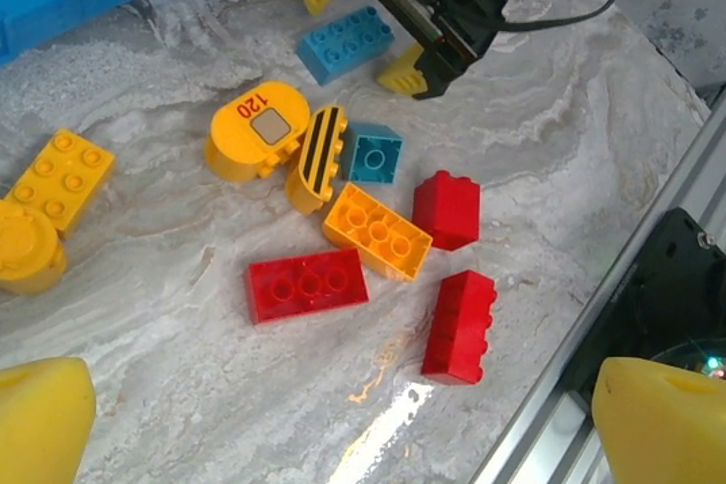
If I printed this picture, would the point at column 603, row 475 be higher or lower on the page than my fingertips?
lower
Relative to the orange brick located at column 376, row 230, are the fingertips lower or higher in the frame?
lower
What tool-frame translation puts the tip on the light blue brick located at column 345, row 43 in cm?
0.2 cm right, 0.6 cm up, 29.5 cm forward
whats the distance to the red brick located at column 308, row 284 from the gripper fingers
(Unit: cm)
20.1 cm
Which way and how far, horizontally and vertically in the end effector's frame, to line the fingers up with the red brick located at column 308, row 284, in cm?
1.8 cm left, 10.2 cm down
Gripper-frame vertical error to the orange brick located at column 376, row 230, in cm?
8.8 cm down
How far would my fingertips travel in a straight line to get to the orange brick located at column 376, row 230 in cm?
22.6 cm
